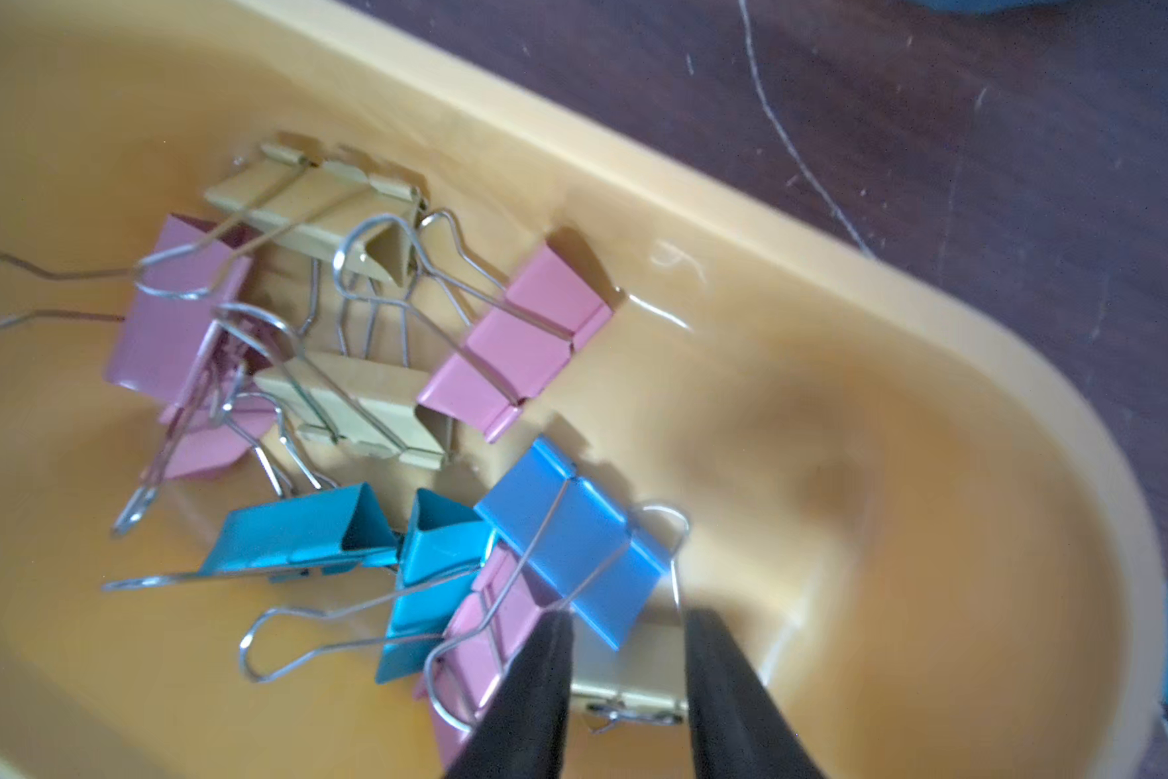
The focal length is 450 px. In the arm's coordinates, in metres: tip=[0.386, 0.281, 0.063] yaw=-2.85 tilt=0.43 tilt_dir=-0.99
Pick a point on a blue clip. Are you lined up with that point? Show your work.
Blue clip: at (572, 542)
Going straight down, the gripper lands at: (626, 569)
Gap right in the image ≈ -0.014 m
Gap up in the image ≈ 0.007 m
Image right, in the arm's axes = (cos(yaw), sin(yaw)) = (cos(-2.85), sin(-2.85)) = (-0.958, -0.287)
Image up, in the arm's axes = (-sin(yaw), cos(yaw)) = (0.287, -0.958)
Move = gap right × image right + gap up × image up = -0.014 × (-0.958, -0.287) + 0.007 × (0.287, -0.958) = (0.015, -0.003) m
Goal = tip + move = (0.386, 0.281) + (0.015, -0.003) = (0.401, 0.278) m
Length of the move = √(0.015² + (-0.003)²) = 0.015 m
Lined up (within 0.02 m)? 0.015 < 0.02, so yes
